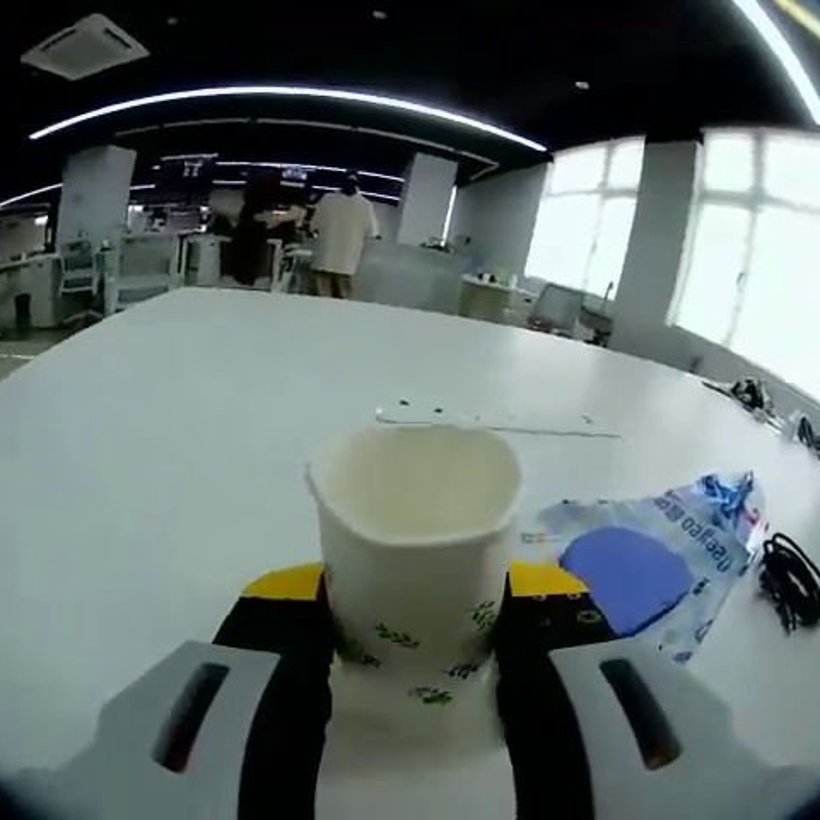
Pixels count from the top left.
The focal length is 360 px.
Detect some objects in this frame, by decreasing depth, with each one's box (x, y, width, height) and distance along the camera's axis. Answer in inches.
- office chair: [526, 284, 58, 53]; 109.8 in
- office chair: [272, 243, 41, 51]; 103.2 in
- blue white plastic bag: [519, 473, 245, 190]; 6.6 in

